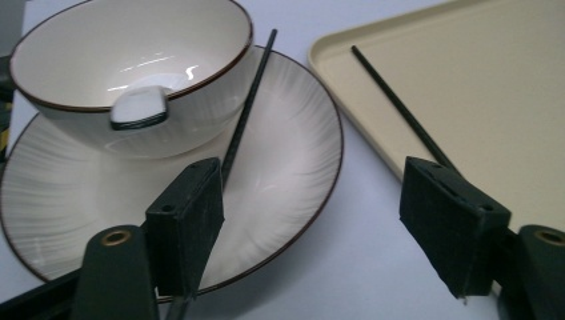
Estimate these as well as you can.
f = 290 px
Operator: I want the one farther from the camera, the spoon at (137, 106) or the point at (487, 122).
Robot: the point at (487, 122)
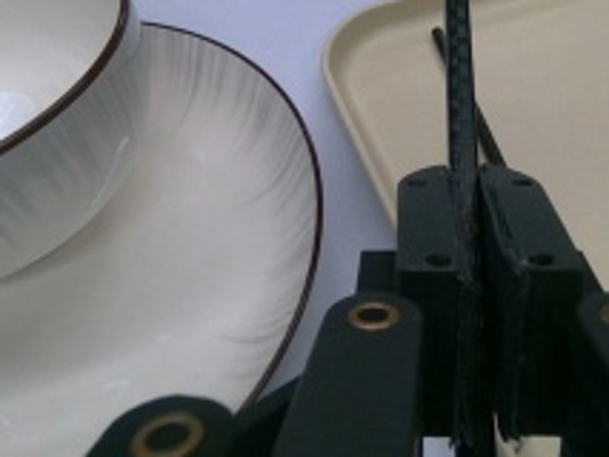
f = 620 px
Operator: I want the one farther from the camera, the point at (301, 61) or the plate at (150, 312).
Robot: the point at (301, 61)
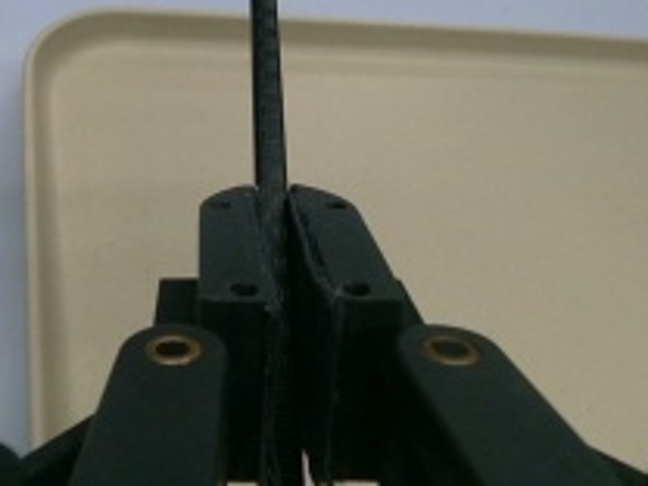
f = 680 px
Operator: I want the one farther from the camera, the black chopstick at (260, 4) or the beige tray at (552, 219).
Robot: the beige tray
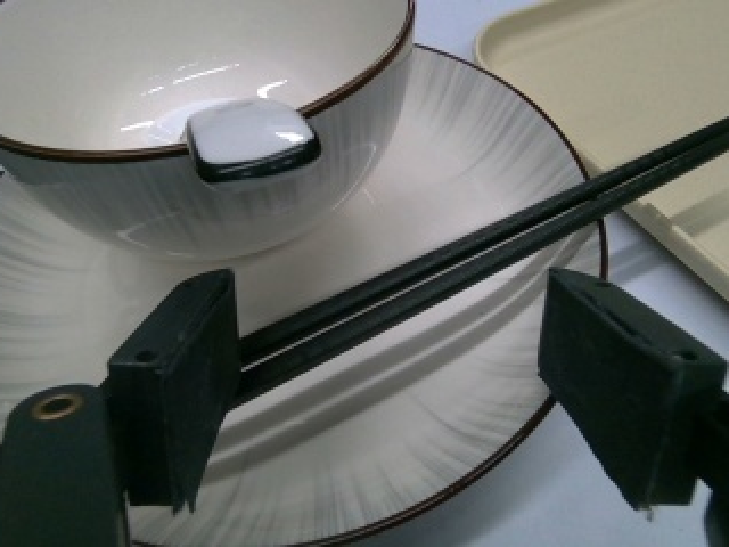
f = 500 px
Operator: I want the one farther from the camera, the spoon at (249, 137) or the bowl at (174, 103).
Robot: the bowl
